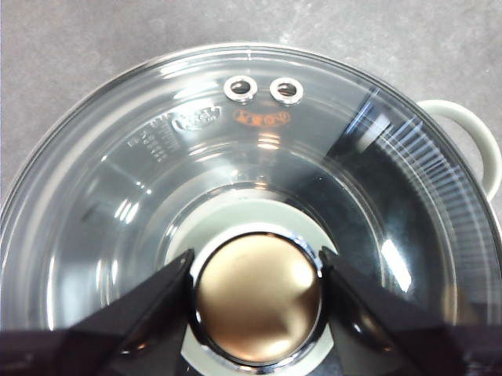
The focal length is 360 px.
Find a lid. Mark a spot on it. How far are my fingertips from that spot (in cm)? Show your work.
Where the fingertips would meet: at (256, 260), depth: about 13.3 cm
Lid: at (208, 141), depth: about 17.2 cm
Forward = object depth - fingertip depth = 17.2 - 13.3 = 3.9 cm
Right of the fingertips: about -2.3 cm
Down from the fingertips: about -5.0 cm
Straight-line distance = sqrt(forward^2 + right^2 + down^2) = sqrt(3.9^2 + (-2.3)^2 + (-5.0)^2) = 6.7 cm
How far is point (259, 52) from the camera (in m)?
0.171
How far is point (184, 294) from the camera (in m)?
0.110
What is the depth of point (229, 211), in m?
0.123
